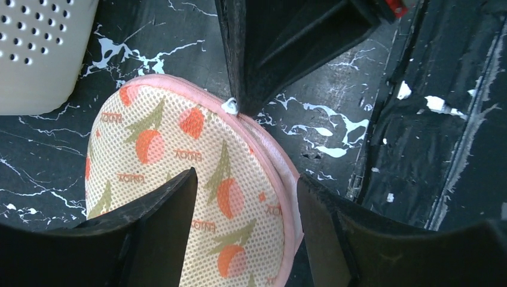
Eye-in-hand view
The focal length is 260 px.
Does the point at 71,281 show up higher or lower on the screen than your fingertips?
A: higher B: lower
B
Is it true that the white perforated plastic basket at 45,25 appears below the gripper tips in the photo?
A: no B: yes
A
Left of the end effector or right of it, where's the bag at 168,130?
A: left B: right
A
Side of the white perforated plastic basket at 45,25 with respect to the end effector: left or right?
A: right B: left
B
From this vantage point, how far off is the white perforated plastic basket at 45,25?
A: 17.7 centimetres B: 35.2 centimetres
A
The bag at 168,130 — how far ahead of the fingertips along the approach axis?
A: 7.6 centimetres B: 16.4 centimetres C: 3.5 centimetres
C
